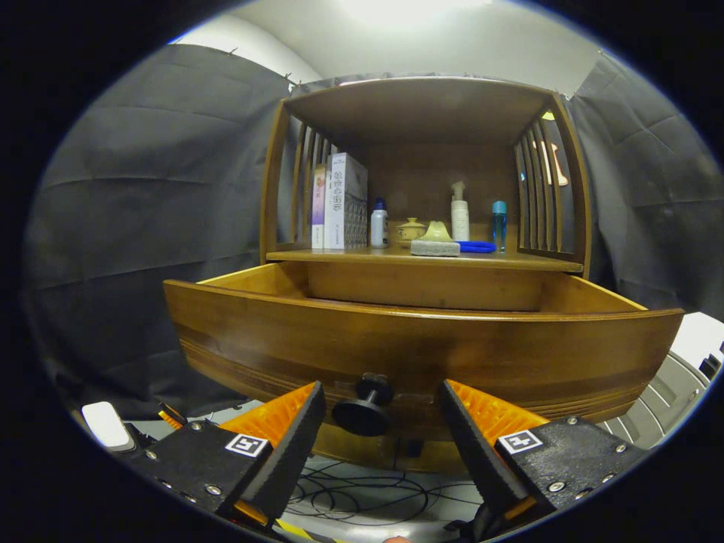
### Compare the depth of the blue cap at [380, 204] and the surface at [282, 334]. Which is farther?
blue cap at [380, 204]

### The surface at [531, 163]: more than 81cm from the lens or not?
No.

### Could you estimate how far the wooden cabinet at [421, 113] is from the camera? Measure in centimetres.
43.3

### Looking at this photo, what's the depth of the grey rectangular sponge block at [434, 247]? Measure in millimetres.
328

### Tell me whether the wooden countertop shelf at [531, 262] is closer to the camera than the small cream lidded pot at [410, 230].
Yes.

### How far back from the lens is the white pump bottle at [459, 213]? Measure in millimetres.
538

